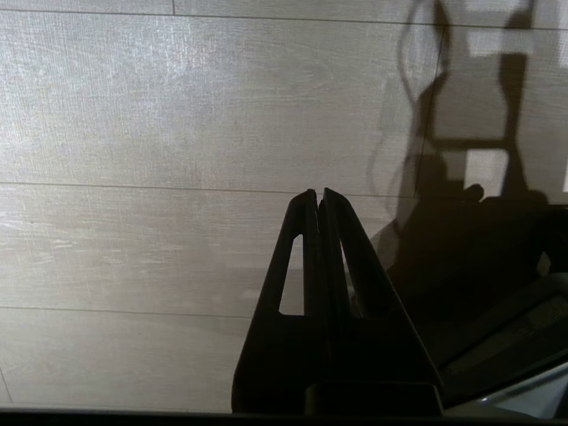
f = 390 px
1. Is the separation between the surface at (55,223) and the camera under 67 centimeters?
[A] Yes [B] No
[A]
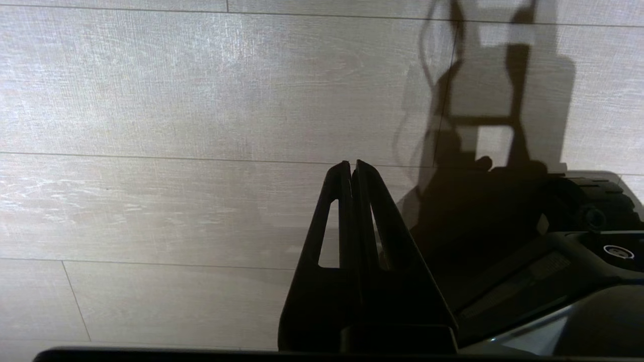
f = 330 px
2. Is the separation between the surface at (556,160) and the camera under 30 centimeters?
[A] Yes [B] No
[B]
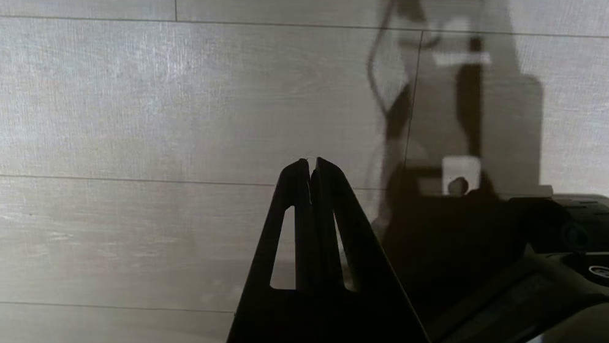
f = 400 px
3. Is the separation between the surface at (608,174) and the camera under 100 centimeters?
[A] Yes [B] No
[A]
